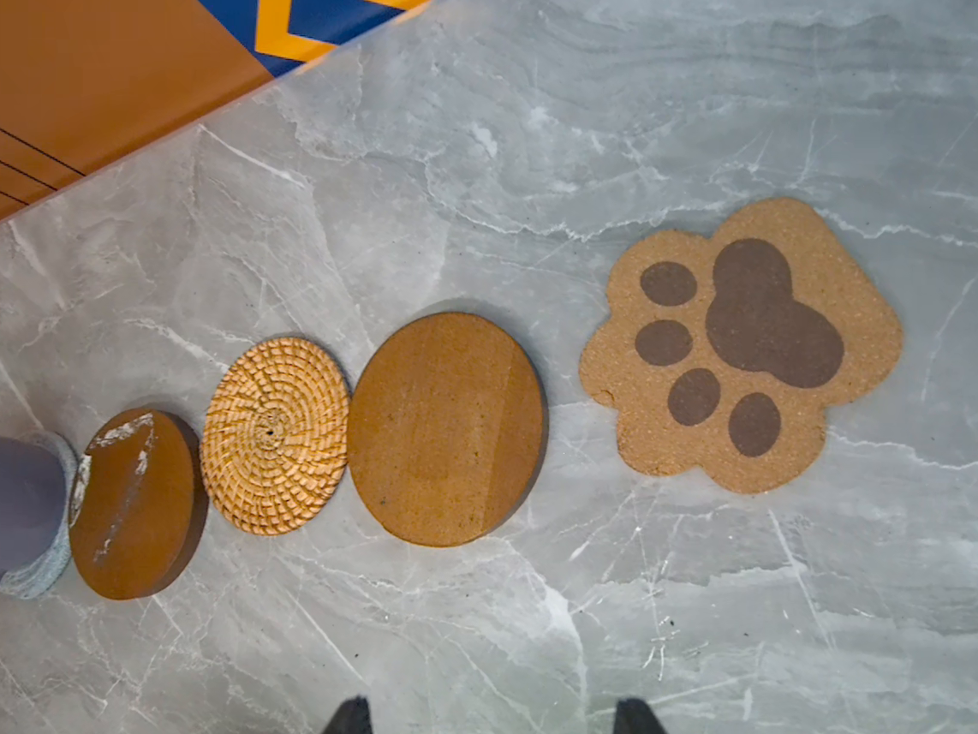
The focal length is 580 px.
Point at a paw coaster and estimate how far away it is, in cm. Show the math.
Position in the image: (753, 332)
Opposite edges: (644, 239), (815, 457)
Span in pixels = √((815 − 644)² + (457 − 239)²) = 277 px
Physical span ≈ 11.6 cm
Depth = focal length × physical span / span in pixels = 580 × 11.6 / 277 = 24.3 cm
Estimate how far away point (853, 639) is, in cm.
21.9
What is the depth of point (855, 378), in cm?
22.9
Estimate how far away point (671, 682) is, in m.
0.240
